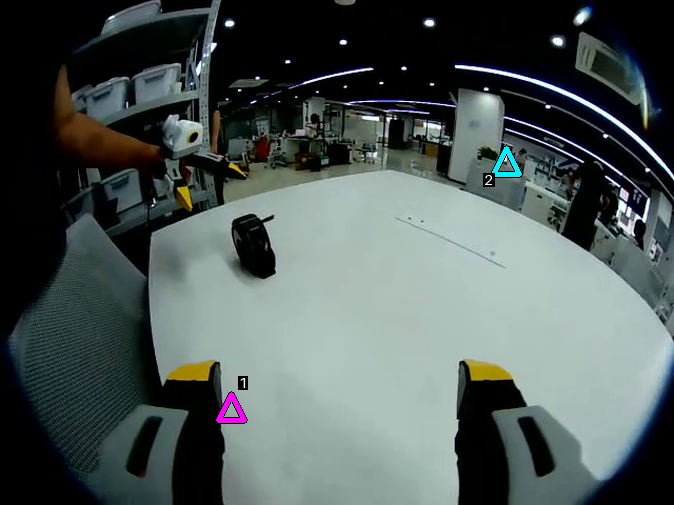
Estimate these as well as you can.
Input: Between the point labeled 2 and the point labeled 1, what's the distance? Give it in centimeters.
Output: 624.5 cm
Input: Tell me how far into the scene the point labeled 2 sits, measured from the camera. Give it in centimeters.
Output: 397.8 cm
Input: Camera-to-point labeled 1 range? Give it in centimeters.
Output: 16.4 cm
